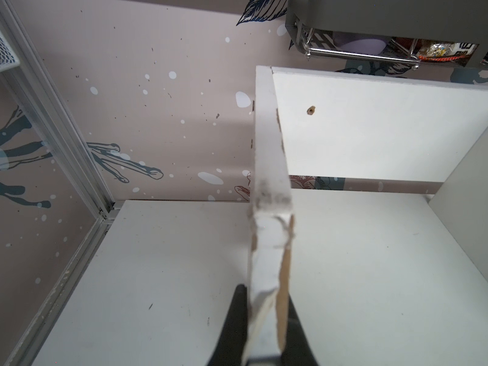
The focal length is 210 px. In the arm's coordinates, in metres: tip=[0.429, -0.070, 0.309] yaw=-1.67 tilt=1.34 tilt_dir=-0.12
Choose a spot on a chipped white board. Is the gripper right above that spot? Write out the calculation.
Chipped white board: pixel (392, 128)
Spot straight below the gripper: (264, 295)
Gap right in the image ≈ 0.096 m
Gap up in the image ≈ 0.103 m
Image right, in the arm's axes = (cos(yaw), sin(yaw)) = (cos(-1.67), sin(-1.67)) = (-0.099, -0.995)
Image up, in the arm's axes = (-sin(yaw), cos(yaw)) = (0.995, -0.099)
Move = gap right × image right + gap up × image up = 0.096 × (-0.099, -0.995) + 0.103 × (0.995, -0.099) = (0.093, -0.106) m
New position = tip + move = (0.429, -0.070) + (0.093, -0.106) = (0.522, -0.176) m
Distance to move = √(0.093² + (-0.106)²) = 0.141 m
Lined up (within 0.02 m)? 0.141 ≥ 0.02, so no
